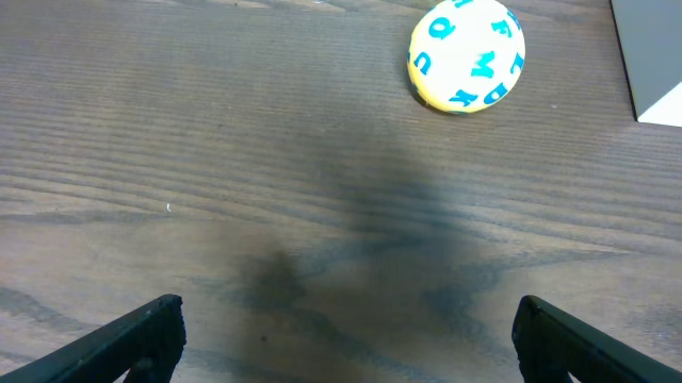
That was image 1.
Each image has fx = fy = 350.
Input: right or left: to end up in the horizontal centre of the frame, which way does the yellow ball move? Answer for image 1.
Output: left
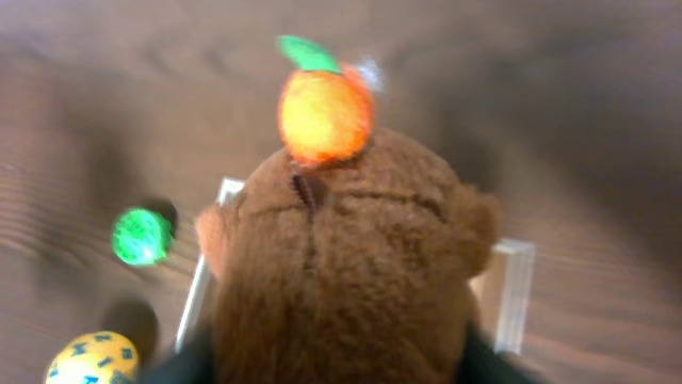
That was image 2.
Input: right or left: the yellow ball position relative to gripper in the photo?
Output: left
